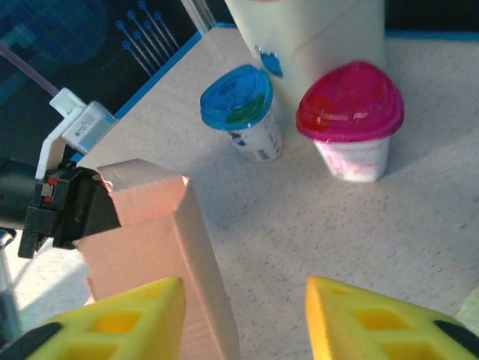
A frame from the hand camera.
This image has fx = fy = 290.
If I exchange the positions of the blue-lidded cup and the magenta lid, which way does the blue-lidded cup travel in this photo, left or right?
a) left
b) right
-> b) right
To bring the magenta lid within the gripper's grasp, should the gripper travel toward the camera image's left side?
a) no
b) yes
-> a) no
